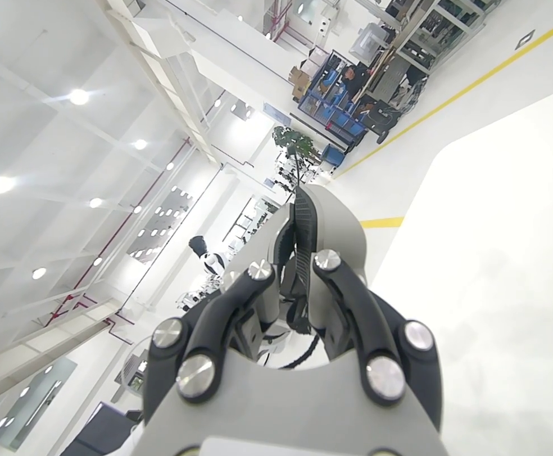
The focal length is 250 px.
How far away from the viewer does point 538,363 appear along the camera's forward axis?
0.845ft

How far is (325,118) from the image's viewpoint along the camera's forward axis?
14.703 ft

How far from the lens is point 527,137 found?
408 mm

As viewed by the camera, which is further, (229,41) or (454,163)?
(229,41)

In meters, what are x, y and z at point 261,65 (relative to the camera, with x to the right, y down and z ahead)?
(-0.253, -2.779, 3.982)

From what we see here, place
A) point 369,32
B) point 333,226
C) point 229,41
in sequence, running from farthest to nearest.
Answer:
point 229,41 → point 369,32 → point 333,226

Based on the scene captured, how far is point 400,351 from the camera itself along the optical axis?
0.227 ft

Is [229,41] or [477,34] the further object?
[229,41]

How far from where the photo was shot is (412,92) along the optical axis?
3.247 meters

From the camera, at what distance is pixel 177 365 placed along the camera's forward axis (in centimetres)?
7.2

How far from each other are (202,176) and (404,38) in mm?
5590

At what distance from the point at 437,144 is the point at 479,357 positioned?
2327 mm

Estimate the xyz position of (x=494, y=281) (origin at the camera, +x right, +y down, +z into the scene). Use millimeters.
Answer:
(307, 73, 340)

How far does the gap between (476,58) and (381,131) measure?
1.438 m

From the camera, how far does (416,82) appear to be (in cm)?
327.3

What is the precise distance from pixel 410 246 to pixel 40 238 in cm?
621.5

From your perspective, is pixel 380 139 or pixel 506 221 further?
pixel 380 139

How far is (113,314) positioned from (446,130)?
7902 millimetres

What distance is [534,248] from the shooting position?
0.311m

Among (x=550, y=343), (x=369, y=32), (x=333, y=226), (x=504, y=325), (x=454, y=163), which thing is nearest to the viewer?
(x=333, y=226)

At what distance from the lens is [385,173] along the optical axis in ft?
9.425

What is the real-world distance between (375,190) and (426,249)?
2.573 meters

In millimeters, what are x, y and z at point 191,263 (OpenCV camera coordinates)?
(-2112, 829, 6704)
